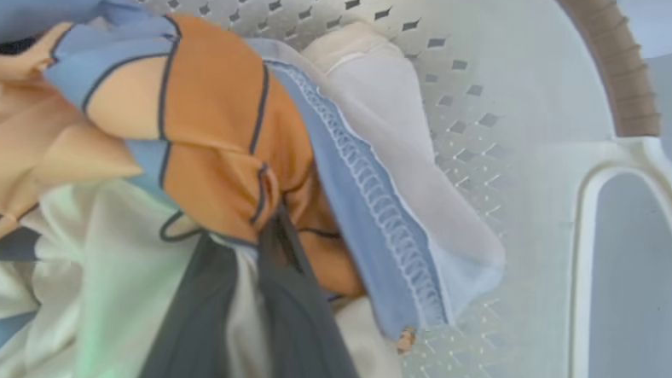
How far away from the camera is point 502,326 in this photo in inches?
6.85

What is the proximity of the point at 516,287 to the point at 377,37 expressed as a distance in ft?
0.34

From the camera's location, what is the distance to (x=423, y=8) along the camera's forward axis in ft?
0.44

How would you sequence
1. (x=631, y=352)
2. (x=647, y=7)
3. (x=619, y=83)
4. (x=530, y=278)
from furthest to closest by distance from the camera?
(x=631, y=352), (x=647, y=7), (x=530, y=278), (x=619, y=83)

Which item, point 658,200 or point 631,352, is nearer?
point 658,200

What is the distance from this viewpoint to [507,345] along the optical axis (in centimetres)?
17.3

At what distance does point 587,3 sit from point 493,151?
61 millimetres

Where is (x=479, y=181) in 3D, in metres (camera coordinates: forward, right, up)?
(0.175, 0.055, 0.003)

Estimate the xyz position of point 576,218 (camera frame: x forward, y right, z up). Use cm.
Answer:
(15.1, 7.7, -0.9)

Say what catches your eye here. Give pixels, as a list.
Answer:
- clothes [194, 121]

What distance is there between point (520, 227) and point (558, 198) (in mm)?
17

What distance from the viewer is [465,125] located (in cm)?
17.2

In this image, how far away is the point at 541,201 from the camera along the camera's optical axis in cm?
15.9

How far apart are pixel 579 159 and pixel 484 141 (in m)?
0.03

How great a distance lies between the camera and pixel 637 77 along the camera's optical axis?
128mm

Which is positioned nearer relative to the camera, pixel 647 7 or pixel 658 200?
pixel 658 200

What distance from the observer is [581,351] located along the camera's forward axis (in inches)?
6.00

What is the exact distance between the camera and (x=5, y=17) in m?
0.10
